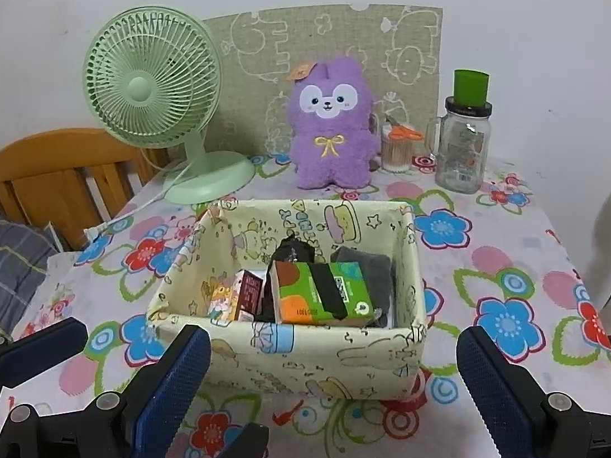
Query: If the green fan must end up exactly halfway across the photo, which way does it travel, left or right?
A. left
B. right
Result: B. right
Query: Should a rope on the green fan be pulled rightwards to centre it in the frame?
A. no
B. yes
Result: B. yes
